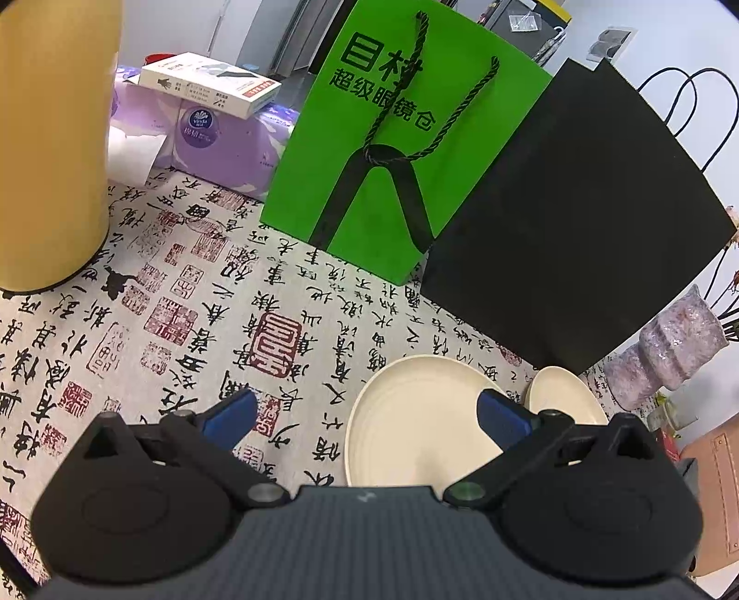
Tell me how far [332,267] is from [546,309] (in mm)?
255

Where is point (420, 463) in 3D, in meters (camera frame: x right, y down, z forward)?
(0.044, 0.131, 0.266)

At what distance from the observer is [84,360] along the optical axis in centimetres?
18.4

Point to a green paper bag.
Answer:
[392, 153]

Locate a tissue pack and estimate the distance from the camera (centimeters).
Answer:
(216,143), 32.0 centimeters

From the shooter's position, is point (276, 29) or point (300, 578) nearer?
point (300, 578)

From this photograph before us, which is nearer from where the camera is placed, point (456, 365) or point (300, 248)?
point (456, 365)

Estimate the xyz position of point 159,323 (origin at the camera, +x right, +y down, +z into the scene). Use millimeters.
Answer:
(-163, 12, 234)

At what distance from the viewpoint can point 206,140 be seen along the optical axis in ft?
1.04

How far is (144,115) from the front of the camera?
0.28 meters

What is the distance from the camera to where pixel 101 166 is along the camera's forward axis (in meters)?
0.20

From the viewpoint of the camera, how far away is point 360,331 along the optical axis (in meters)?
0.33

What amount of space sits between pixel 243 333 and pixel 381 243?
0.17 m

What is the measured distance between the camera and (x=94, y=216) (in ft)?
0.70

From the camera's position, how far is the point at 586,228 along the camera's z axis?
30.3cm

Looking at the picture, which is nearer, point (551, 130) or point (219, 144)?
point (551, 130)

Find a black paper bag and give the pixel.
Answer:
(577,222)

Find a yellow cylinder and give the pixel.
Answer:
(50, 143)

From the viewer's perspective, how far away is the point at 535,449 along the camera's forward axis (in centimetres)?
7.4

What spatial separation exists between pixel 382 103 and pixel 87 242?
28.0cm

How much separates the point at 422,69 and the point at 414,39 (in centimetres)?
2.9
